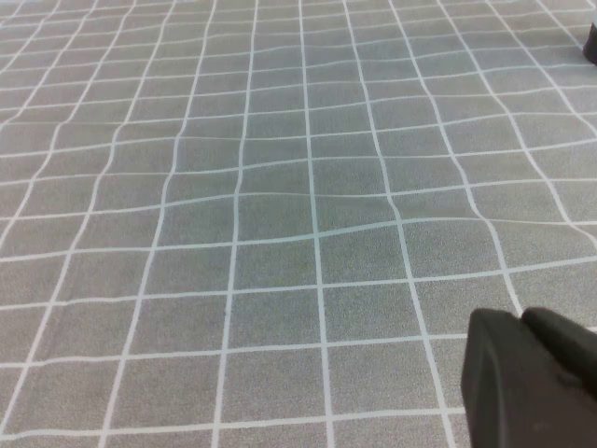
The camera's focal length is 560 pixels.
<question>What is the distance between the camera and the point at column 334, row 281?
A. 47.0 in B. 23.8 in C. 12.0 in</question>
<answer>C. 12.0 in</answer>
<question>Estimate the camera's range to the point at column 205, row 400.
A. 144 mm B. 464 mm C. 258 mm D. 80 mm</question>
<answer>C. 258 mm</answer>
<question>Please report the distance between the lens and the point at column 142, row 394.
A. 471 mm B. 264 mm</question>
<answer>B. 264 mm</answer>
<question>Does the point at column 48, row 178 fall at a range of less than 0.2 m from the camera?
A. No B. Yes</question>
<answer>A. No</answer>
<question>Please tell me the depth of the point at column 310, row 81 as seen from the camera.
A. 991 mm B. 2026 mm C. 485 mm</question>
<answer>C. 485 mm</answer>
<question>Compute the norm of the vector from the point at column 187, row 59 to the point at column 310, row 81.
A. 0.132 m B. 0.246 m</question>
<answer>A. 0.132 m</answer>
